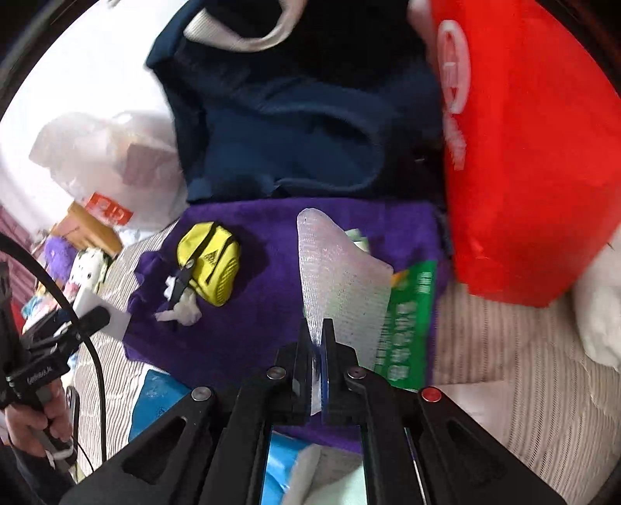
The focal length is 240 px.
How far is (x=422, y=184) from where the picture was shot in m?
0.20

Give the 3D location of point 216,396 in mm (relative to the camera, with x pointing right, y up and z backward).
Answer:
(-34, -45, -67)

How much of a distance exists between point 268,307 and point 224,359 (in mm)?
68

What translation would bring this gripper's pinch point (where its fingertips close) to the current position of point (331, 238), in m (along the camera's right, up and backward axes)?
(0.009, 0.053, -0.018)

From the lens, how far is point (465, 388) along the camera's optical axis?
0.14 meters

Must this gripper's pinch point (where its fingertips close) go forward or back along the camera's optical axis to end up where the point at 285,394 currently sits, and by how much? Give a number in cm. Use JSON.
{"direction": "back", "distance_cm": 5.7}

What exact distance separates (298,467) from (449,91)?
291mm

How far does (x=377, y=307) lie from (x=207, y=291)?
0.18 m

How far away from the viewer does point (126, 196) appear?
283 mm

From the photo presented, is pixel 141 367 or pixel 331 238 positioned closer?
pixel 331 238

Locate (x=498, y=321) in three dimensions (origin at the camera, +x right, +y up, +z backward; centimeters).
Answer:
(15.7, -4.9, -15.6)

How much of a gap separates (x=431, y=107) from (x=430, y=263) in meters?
0.15

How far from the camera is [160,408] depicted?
131 mm

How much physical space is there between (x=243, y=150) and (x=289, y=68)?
140 mm

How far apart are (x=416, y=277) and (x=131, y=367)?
14.12 inches

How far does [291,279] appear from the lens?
0.23 meters

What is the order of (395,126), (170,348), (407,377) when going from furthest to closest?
(170,348) → (395,126) → (407,377)

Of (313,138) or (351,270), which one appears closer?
(351,270)

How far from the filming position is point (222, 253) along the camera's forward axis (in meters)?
0.24

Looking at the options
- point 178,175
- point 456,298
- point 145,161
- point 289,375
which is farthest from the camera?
point 178,175

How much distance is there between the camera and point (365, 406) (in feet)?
0.21

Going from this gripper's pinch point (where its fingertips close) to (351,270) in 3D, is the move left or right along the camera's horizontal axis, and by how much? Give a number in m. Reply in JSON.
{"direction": "right", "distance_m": 0.021}

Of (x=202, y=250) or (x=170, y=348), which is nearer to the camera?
(x=170, y=348)

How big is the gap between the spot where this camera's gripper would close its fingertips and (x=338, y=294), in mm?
24

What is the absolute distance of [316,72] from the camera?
178 millimetres

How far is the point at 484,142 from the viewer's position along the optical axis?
0.315 feet

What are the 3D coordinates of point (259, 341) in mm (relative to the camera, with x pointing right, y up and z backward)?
(-50, -70, -205)
